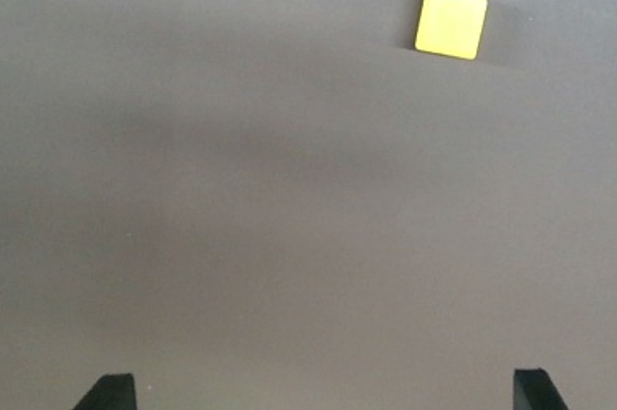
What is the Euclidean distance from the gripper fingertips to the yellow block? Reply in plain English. Straight-line range from the fingertips to the yellow block: 15.8 inches.
